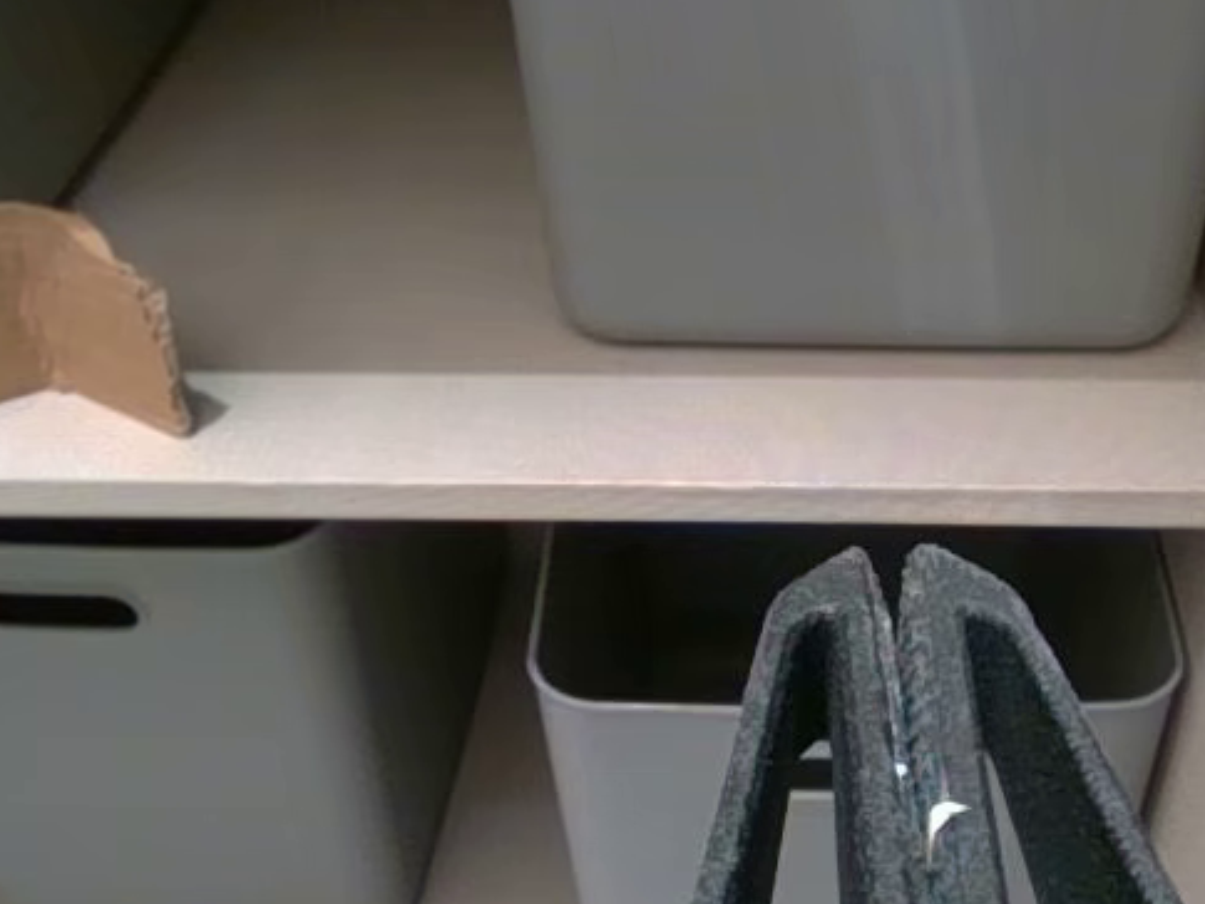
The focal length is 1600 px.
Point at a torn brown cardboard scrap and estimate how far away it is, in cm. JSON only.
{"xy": [8, 309], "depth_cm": 54.4}
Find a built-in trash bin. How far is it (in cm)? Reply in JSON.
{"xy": [172, 694], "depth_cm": 72.7}
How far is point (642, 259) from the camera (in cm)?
55.3
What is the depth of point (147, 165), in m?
0.68
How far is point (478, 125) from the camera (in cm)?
70.1
